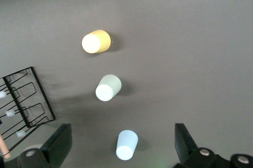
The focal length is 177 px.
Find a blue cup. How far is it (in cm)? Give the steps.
Pixel: (126, 144)
Endpoints: (123, 159), (130, 130)
Apparent size = sqrt((130 - 123)^2 + (159 - 130)^2) = 30 px
Physical size: about 10.5 cm
Distance = focal length * physical size / apparent size = 177 * 10.5 / 30 = 62.0 cm
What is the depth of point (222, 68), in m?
0.567
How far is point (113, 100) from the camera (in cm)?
64.6
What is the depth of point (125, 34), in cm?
58.1
